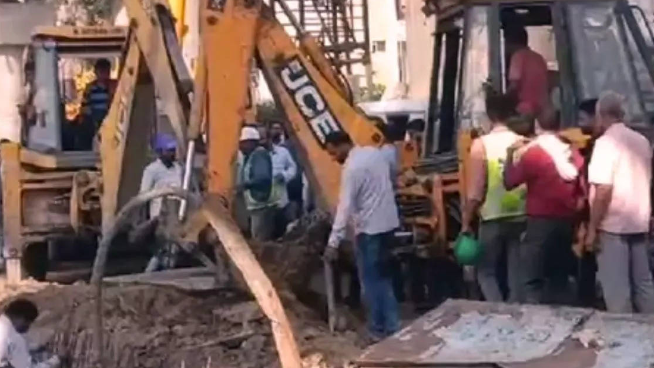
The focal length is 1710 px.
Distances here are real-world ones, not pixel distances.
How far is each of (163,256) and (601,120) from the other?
17.0 feet

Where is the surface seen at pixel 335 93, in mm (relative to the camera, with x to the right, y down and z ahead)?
(61, -674, 12662)

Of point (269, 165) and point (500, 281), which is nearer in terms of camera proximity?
point (500, 281)

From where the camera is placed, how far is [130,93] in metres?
13.9

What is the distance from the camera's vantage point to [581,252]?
10.9 meters

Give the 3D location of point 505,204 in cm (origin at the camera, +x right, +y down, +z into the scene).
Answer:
(120, 14, 1142)

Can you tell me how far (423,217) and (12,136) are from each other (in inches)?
819

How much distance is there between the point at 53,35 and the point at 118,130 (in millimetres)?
2799

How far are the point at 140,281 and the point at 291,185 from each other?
5128mm

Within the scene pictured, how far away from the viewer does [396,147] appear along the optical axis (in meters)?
13.6

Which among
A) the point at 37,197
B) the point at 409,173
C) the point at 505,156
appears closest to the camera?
the point at 505,156

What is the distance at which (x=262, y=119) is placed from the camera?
17.9 meters

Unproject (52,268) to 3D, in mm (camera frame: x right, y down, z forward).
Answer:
(-2654, 814, 16467)

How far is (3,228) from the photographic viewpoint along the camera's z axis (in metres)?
16.3

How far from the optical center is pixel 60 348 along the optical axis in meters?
11.5

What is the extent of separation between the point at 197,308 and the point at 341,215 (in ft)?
4.16

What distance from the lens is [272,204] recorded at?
17.3 m

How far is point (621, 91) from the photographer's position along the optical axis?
12947mm

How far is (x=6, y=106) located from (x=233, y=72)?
25.4 m

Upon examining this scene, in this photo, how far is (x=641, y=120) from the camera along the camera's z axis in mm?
12925

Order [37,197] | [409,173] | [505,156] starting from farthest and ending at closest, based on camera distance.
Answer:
[37,197] > [409,173] > [505,156]

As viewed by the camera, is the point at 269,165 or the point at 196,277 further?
the point at 269,165

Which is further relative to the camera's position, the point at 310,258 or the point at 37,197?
the point at 37,197
